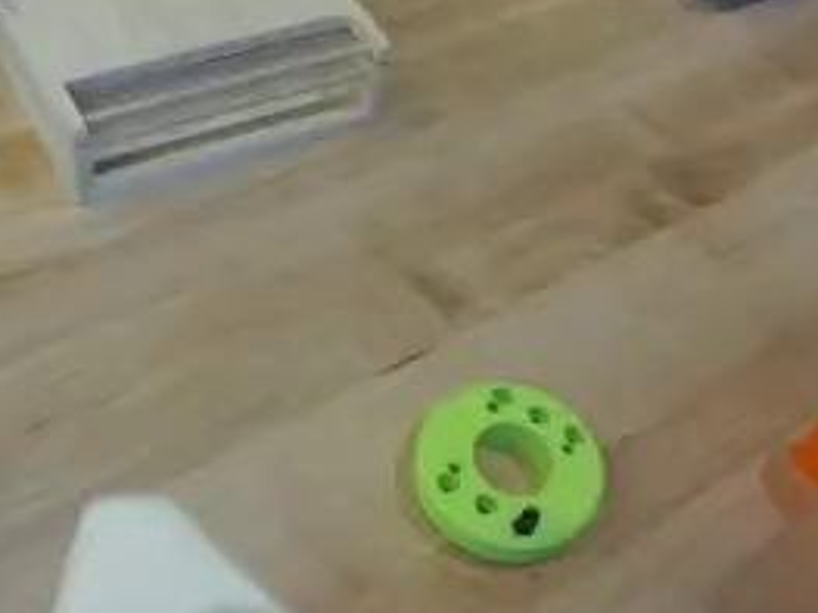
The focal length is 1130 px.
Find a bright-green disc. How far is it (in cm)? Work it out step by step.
Location: (511, 524)
Endpoints: (412, 472), (601, 472)
Span in the image = 601 − 412 = 189 px
Actual span ≈ 8.9 cm
Distance from the camera = focal length × actual span / span in the image = 1130 × 8.9 / 189 = 53.2 cm
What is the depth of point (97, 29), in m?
0.590
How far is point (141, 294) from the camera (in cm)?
56.3
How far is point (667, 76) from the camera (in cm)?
72.6
